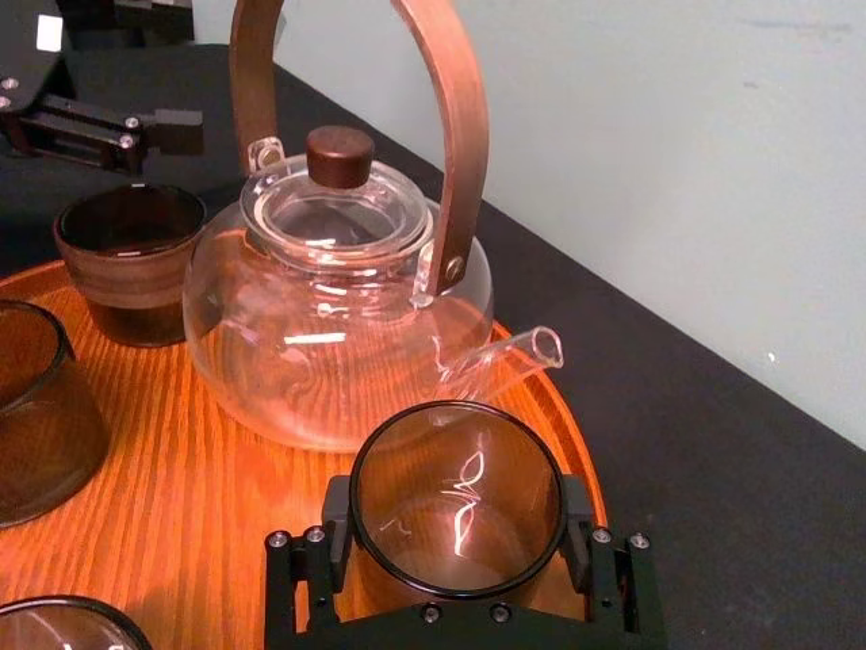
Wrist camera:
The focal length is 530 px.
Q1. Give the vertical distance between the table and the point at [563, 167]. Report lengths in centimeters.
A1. It's 5.5 centimetres up.

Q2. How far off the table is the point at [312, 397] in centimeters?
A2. Its height is 4.4 centimetres.

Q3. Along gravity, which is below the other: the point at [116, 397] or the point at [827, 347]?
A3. It's the point at [116, 397].

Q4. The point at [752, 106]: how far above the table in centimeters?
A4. It's 13.5 centimetres up.

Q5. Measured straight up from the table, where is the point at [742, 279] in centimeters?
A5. Its height is 4.7 centimetres.

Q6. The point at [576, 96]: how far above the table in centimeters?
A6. It's 10.4 centimetres up.

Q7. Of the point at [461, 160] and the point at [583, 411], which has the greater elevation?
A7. The point at [461, 160] is higher.

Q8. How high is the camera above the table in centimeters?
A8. It's 21.0 centimetres up.

